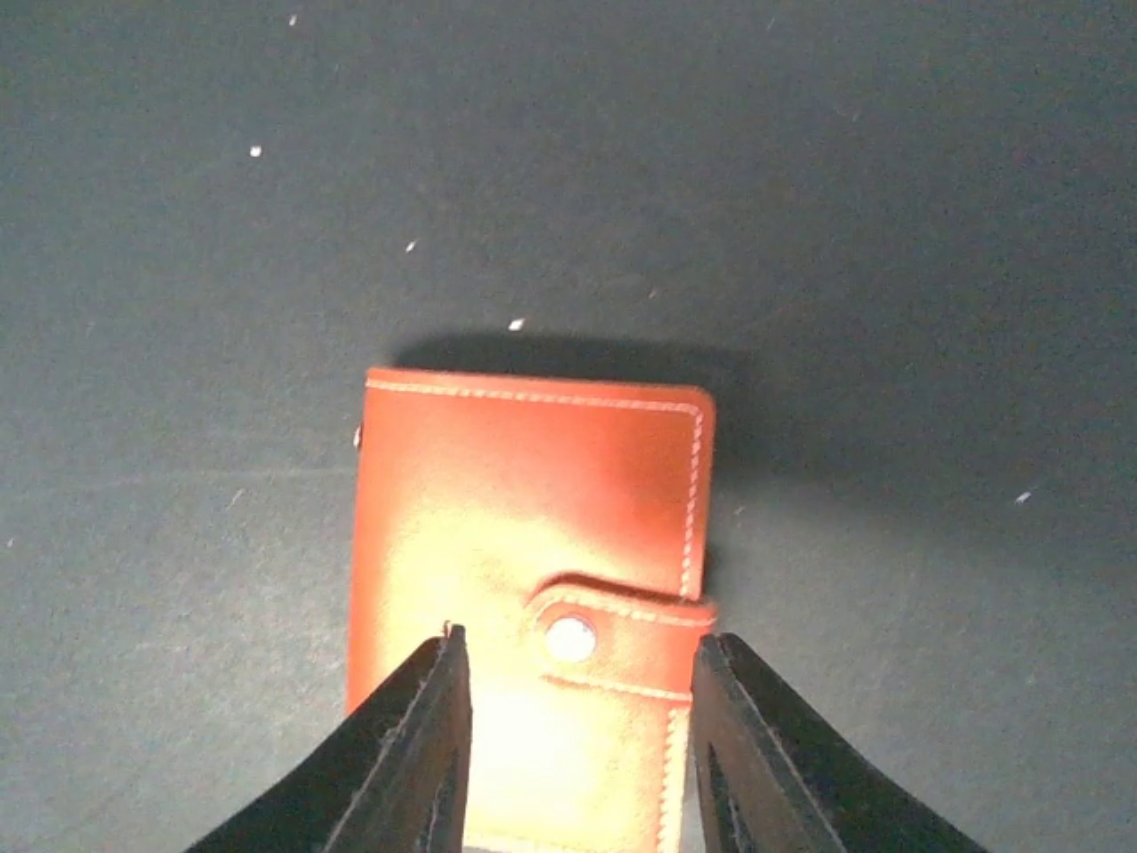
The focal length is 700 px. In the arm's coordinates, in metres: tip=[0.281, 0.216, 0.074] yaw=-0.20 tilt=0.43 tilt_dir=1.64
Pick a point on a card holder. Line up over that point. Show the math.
Card holder: pixel (530, 510)
Where the gripper would land: (607, 587)
Gap right in the picture ≈ -0.016 m
Gap up in the picture ≈ 0.015 m
Picture right, in the arm's axes = (cos(yaw), sin(yaw)) = (cos(-0.20), sin(-0.20)) = (0.980, -0.199)
Picture up, in the arm's axes = (-sin(yaw), cos(yaw)) = (0.199, 0.980)
Move = gap right · picture right + gap up · picture up = -0.016 · (0.980, -0.199) + 0.015 · (0.199, 0.980) = (-0.013, 0.018) m
Target = tip + move = (0.281, 0.216) + (-0.013, 0.018) = (0.268, 0.234) m
Distance to move = √((-0.013)² + 0.018²) = 0.022 m
Lined up before the move (within 0.02 m)? 0.022 ≥ 0.02, so no
